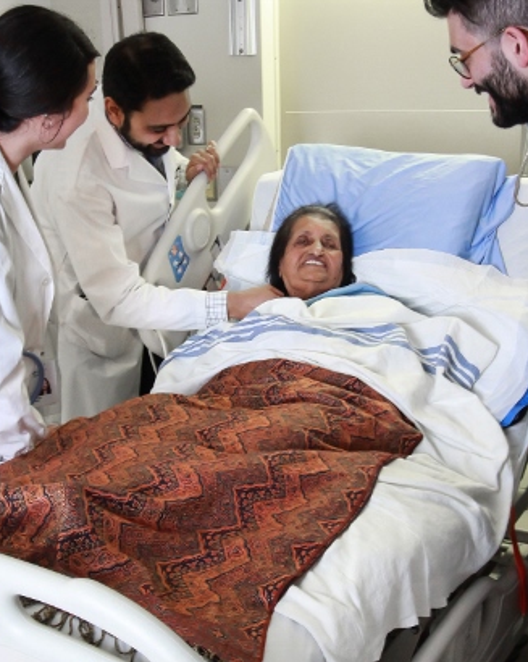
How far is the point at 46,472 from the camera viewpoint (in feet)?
6.14

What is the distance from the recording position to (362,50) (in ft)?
11.6

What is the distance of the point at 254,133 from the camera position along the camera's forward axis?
3279 mm

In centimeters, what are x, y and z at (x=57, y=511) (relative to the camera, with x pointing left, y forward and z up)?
(33, 158, -29)

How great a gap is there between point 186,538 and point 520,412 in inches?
39.0

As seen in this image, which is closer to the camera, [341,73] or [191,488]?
[191,488]

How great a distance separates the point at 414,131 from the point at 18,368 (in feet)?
6.60

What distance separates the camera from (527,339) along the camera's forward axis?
2363 millimetres

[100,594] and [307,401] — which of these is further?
[307,401]

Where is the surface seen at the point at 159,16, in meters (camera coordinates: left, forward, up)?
(0.38, 3.75, 1.15)

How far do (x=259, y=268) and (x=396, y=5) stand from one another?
1161mm

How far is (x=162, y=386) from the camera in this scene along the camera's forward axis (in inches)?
98.8

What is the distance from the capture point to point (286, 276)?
2799mm

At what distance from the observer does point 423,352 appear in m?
2.39

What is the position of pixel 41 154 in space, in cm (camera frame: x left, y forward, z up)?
(63, 287, 50)

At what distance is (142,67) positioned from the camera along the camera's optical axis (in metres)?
2.71

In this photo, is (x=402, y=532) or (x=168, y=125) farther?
(x=168, y=125)

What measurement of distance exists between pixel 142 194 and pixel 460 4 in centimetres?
138

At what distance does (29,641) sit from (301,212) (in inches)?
70.0

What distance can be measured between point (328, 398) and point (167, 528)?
1.96ft

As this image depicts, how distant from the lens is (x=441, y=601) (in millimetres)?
1760

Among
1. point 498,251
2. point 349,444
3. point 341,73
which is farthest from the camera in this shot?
point 341,73

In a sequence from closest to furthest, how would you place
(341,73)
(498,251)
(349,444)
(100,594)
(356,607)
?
(100,594)
(356,607)
(349,444)
(498,251)
(341,73)
